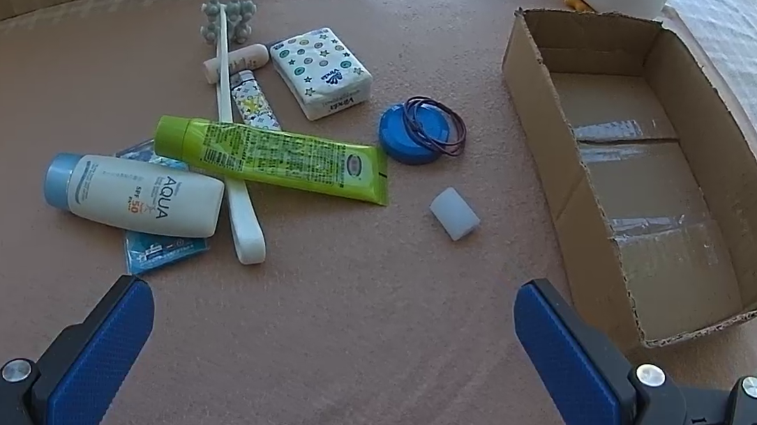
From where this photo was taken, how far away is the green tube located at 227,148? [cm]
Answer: ~26.6cm
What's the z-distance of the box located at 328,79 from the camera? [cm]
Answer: ~31.1cm
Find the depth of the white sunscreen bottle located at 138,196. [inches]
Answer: ~9.9in
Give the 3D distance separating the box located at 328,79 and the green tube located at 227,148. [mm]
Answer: ~93mm
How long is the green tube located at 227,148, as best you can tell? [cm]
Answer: ~15.4cm
